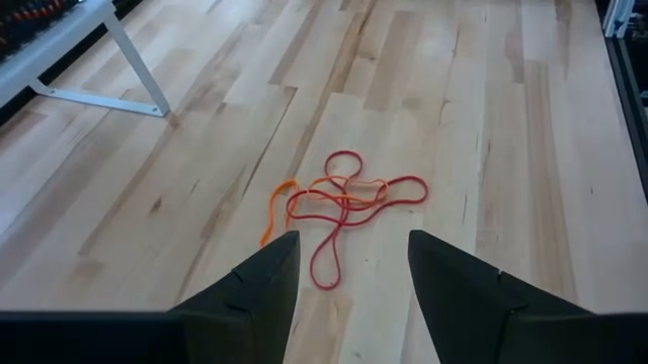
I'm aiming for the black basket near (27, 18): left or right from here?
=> left
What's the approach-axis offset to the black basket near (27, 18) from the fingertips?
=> 19.0 centimeters
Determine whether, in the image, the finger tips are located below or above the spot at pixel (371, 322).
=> above
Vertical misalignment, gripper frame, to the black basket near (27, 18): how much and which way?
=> up by 9.2 centimeters
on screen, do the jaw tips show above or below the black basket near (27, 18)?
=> below
